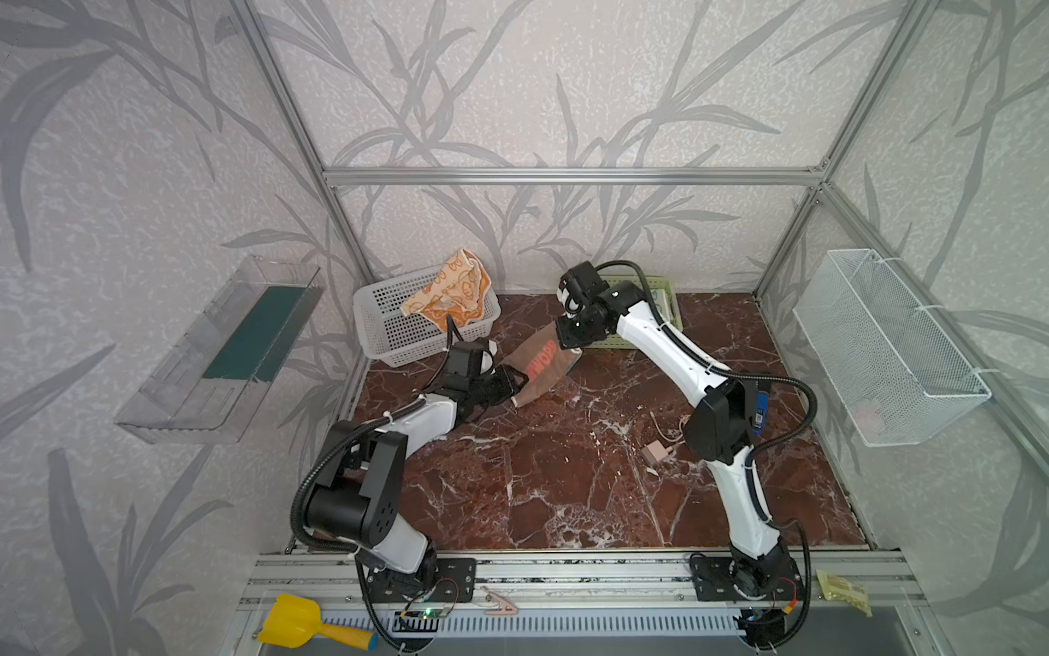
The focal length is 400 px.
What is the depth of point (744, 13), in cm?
75.1
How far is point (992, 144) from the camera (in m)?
0.627
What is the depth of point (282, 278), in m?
0.892
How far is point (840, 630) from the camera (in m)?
0.719
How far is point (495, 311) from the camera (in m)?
1.077
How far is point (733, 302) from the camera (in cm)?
123.3
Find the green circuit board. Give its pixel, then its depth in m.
(426, 613), 0.725 m
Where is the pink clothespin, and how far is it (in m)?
(509, 609), 0.720 m
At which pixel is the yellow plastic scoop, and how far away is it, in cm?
(292, 620), 71.9 cm
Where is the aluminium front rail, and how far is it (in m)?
(501, 581), 0.771 m
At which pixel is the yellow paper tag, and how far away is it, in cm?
(834, 589), 73.5 cm
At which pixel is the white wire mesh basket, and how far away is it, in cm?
(882, 375), 80.7 cm
